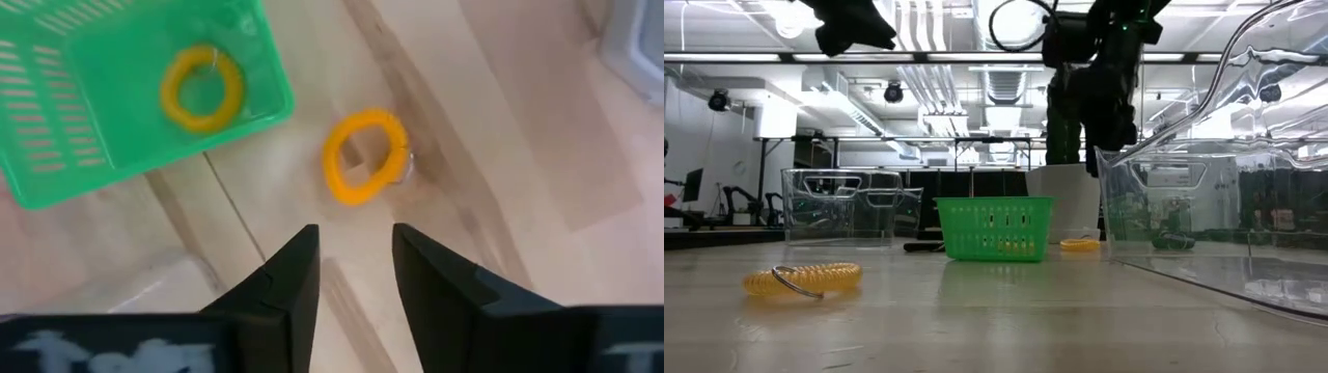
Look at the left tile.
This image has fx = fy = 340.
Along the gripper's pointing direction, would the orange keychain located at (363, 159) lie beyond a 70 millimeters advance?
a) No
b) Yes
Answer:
b)
